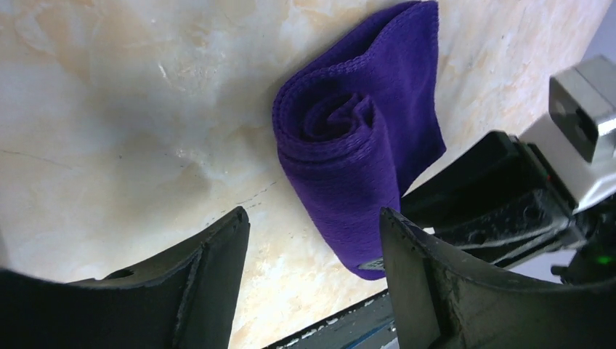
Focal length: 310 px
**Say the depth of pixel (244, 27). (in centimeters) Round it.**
Around 14 cm.

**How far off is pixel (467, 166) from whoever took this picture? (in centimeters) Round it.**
Close to 21 cm.

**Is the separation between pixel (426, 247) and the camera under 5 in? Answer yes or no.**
Yes.

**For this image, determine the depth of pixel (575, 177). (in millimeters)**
Depth: 172 mm.

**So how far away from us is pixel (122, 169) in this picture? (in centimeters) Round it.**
13 cm or so.

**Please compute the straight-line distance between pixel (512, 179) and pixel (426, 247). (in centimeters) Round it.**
Roughly 14 cm.

